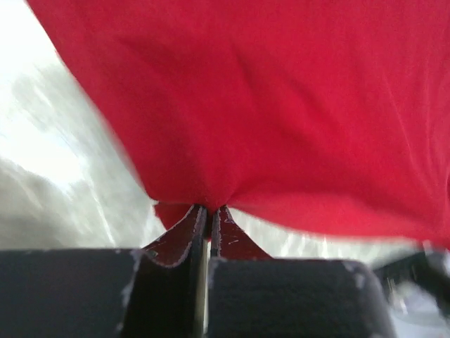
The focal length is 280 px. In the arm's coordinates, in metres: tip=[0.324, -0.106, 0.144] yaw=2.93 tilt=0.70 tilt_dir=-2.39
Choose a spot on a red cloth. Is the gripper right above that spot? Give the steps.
Red cloth: at (296, 113)
Going straight down, the gripper lands at: (165, 154)
Gap right in the picture: about 0.149 m
Gap up in the picture: about 0.029 m
Picture right, in the arm's axes = (cos(yaw), sin(yaw)) = (cos(2.93), sin(2.93)) = (-0.978, 0.210)
Picture up, in the arm's axes = (-sin(yaw), cos(yaw)) = (-0.210, -0.978)
Move = gap right * picture right + gap up * picture up = 0.149 * (-0.978, 0.210) + 0.029 * (-0.210, -0.978) = (-0.152, 0.003) m
Target = tip + move = (0.324, -0.106) + (-0.152, 0.003) = (0.172, -0.103) m
Length of the move = sqrt((-0.152)^2 + 0.003^2) = 0.152 m
Lined up (within 0.02 m)? 0.152 >= 0.02, so no
